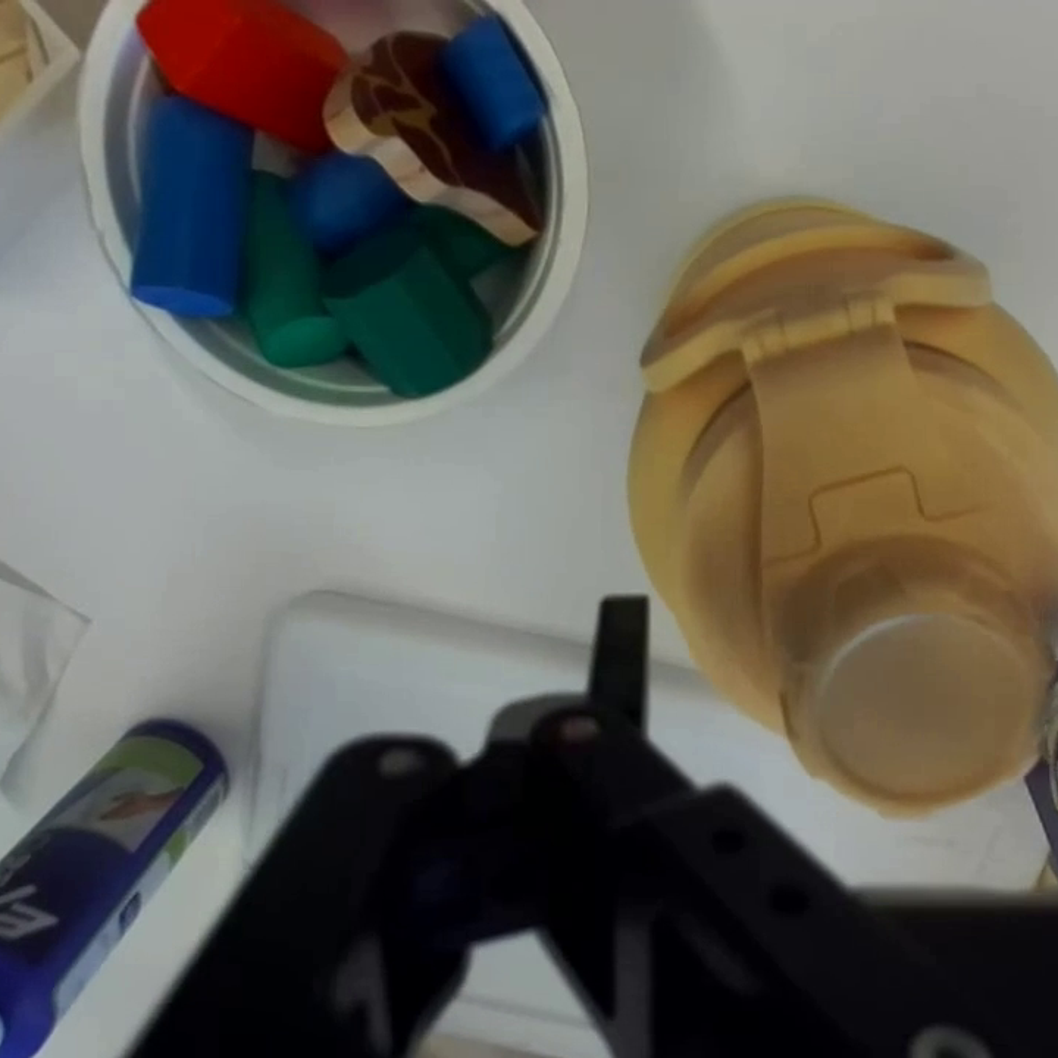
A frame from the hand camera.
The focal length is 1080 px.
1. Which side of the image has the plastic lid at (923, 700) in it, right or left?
Right
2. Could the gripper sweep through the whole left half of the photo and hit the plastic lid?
No
